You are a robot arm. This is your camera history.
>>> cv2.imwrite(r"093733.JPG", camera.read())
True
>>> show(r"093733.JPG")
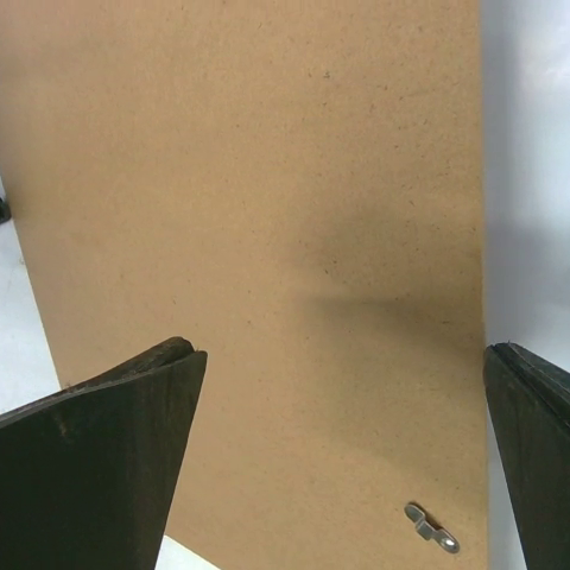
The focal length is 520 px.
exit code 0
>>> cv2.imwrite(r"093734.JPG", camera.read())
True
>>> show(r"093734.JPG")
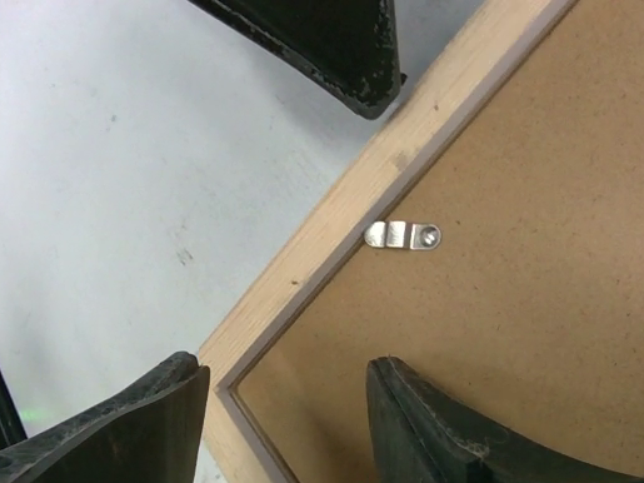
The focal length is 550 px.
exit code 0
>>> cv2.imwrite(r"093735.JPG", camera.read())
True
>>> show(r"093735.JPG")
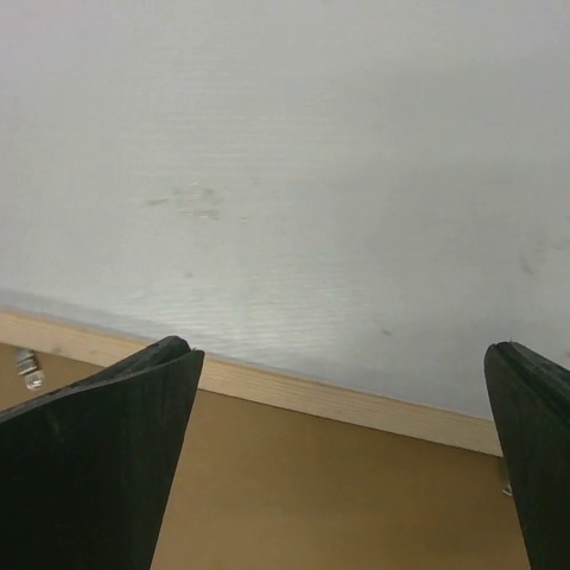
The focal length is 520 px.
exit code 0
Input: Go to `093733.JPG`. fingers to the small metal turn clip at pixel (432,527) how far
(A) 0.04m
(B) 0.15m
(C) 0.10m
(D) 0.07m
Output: C
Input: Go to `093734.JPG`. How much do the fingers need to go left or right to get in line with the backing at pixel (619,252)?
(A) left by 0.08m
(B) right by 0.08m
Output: B
